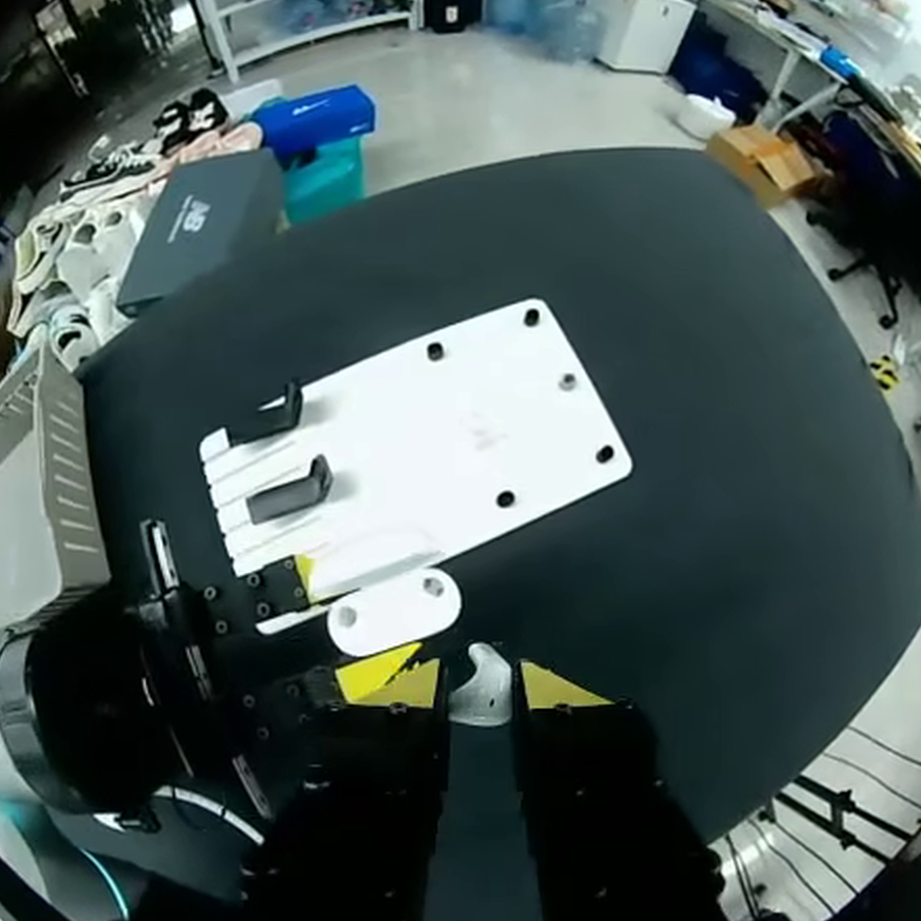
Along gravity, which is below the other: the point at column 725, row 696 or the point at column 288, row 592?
Of the point at column 725, row 696 and the point at column 288, row 592, the point at column 725, row 696 is lower.
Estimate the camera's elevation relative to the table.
The camera is 12.1 inches above the table.
